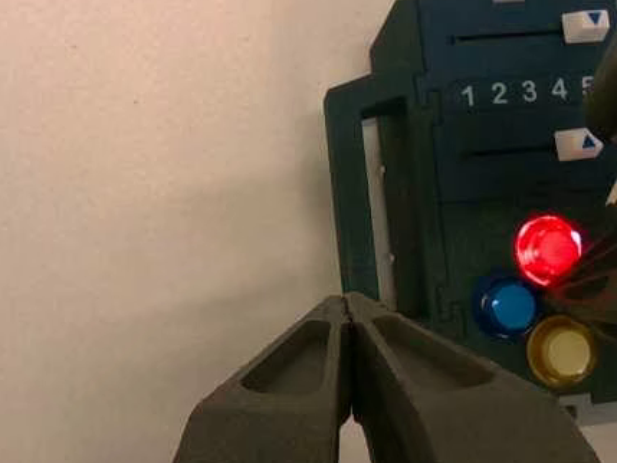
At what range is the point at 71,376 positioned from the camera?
14.07 inches

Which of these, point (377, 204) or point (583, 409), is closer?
point (583, 409)

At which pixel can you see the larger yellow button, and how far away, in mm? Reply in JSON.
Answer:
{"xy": [561, 351], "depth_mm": 283}

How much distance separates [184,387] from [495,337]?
0.179 meters

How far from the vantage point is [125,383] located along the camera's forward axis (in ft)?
1.179

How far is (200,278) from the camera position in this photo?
365mm

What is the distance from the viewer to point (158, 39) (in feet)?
1.207

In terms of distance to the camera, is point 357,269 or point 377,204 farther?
point 377,204

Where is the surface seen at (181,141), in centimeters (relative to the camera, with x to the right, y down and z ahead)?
(-7.5, -5.3, 36.7)

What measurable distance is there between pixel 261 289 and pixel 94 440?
12.8 cm

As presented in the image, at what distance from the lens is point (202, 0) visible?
1.216 ft

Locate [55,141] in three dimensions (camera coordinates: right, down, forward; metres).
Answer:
(-0.148, -0.053, 0.361)

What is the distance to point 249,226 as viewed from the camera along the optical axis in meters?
0.368

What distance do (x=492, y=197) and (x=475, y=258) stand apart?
30mm

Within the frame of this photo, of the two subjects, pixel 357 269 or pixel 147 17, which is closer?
pixel 357 269

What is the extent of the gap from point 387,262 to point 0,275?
0.220m

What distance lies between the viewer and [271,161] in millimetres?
370

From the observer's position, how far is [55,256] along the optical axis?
35.9 cm
